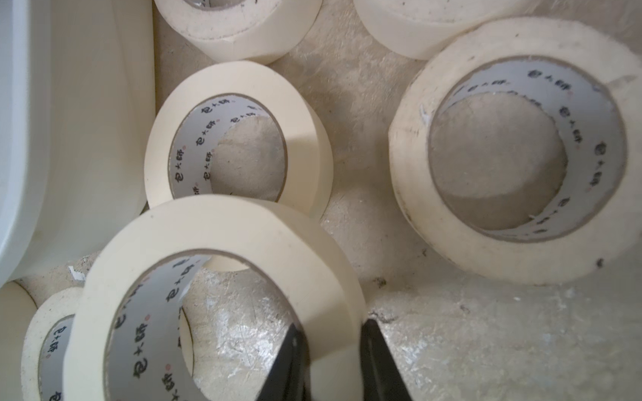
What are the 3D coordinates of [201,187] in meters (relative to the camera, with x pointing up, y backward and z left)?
(0.009, -0.187, 0.086)

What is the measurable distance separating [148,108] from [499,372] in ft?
0.933

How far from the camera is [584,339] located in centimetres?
13.7

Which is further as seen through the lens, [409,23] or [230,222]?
[409,23]

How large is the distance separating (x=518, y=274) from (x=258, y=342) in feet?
0.544

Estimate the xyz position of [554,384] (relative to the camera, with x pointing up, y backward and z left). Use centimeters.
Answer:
(-9.6, -14.0, -13.1)

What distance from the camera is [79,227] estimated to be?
154 mm

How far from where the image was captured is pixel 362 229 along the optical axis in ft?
0.551

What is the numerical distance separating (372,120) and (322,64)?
5.2 centimetres

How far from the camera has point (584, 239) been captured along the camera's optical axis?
0.107 meters

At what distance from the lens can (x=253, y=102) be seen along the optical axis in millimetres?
150

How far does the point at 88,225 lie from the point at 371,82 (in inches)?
7.60

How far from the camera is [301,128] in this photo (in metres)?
0.141

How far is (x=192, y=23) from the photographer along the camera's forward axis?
0.525ft

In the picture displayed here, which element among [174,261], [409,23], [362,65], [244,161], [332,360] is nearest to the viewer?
[332,360]

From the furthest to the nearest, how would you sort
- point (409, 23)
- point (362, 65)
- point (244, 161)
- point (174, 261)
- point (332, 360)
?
point (244, 161)
point (362, 65)
point (409, 23)
point (174, 261)
point (332, 360)

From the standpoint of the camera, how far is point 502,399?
0.147m

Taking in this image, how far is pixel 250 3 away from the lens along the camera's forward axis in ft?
0.489

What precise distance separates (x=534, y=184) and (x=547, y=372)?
0.099m

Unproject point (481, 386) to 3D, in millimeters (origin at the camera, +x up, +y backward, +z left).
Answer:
(-102, -150, -95)

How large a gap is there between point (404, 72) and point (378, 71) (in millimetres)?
17

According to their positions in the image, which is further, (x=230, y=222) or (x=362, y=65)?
(x=362, y=65)
